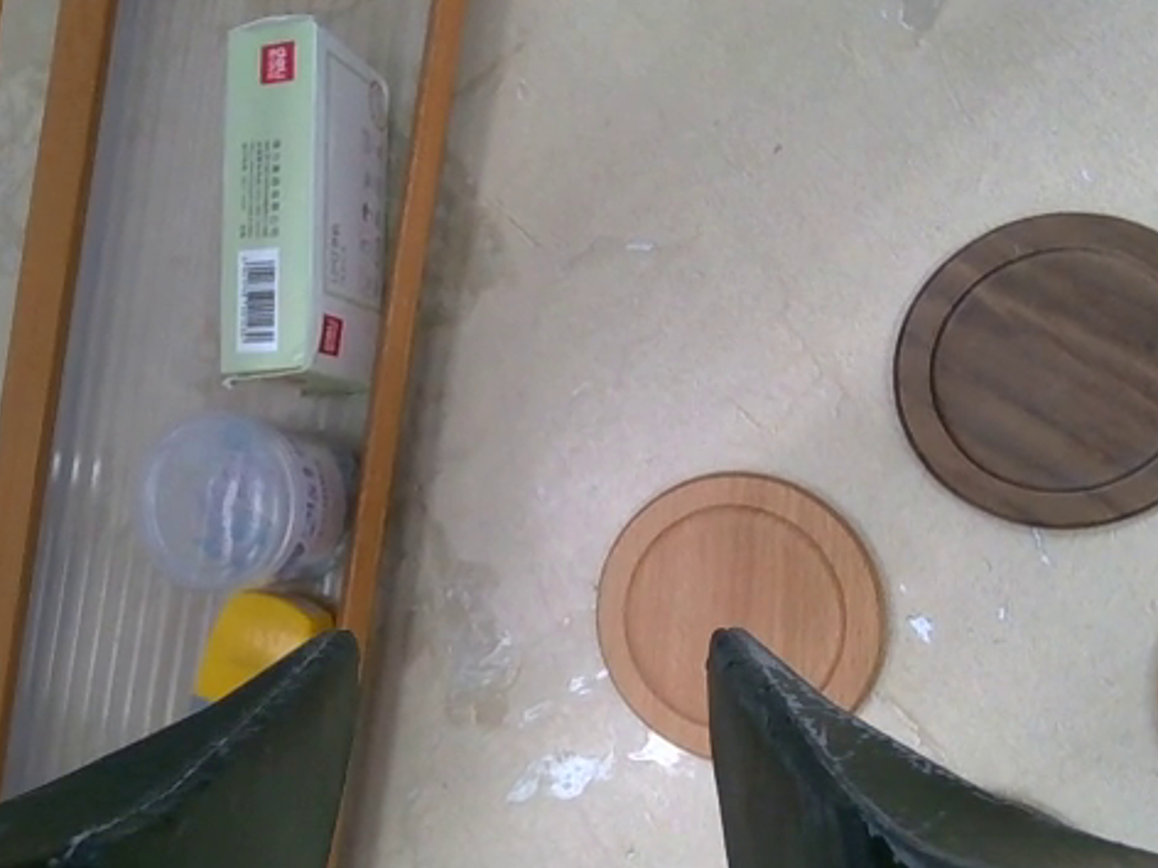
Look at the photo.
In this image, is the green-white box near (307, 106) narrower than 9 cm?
yes
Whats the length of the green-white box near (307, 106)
approximately 113 mm
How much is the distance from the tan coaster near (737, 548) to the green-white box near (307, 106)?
approximately 192 mm
